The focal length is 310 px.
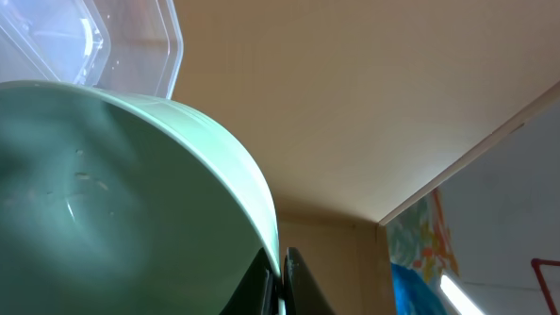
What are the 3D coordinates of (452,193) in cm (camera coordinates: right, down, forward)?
(152.9, 32.3, 270.0)

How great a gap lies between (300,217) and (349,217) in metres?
0.20

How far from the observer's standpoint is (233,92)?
2.207 feet

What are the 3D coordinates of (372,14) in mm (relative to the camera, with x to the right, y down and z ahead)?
(148, -228, 482)

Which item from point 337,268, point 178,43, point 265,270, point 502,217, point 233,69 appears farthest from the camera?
point 502,217

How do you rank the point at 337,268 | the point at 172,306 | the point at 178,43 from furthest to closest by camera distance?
the point at 337,268
the point at 178,43
the point at 172,306

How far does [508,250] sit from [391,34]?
2.38 meters

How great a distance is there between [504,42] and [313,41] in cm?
32.2

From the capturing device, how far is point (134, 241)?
0.14 meters

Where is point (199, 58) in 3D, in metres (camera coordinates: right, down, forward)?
(-0.158, -0.193, 0.595)

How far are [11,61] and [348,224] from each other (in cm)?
117.7

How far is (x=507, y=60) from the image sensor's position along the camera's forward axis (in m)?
0.54

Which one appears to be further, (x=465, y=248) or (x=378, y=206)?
(x=465, y=248)

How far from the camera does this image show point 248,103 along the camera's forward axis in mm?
696

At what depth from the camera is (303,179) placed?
979 mm

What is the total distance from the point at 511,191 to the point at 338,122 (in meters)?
2.27

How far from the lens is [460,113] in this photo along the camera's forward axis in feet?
2.17

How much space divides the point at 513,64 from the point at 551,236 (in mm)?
2113

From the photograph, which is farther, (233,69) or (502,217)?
(502,217)

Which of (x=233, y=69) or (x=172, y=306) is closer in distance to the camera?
(x=172, y=306)

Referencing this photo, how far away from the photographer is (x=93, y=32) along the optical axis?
35.3 cm

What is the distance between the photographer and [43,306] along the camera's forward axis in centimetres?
11.9

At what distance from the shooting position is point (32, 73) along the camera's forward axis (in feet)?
0.90
